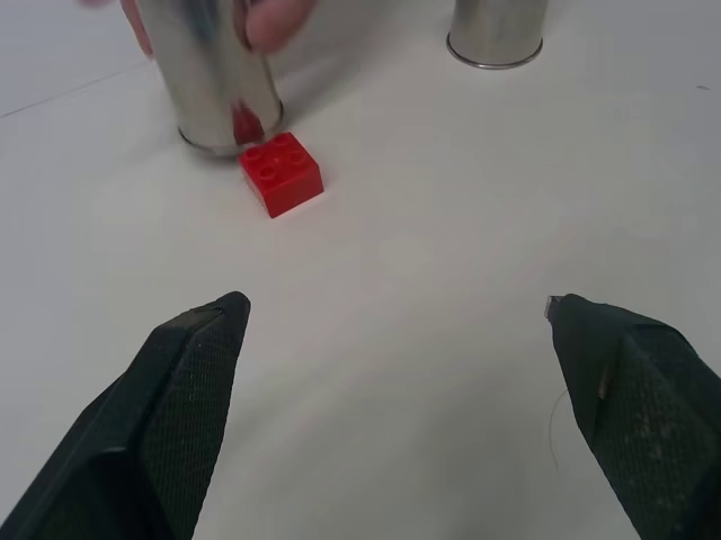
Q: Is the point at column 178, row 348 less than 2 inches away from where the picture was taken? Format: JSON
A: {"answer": false}
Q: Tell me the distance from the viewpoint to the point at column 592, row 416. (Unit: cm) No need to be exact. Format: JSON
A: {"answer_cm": 8}
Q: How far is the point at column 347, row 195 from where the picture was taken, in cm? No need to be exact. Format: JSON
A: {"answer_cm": 23}
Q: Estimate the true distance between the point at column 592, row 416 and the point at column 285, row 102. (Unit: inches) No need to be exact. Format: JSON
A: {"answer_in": 10}
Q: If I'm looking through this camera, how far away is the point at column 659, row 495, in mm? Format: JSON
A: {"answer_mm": 64}
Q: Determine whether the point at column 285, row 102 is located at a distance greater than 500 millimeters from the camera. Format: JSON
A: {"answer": false}
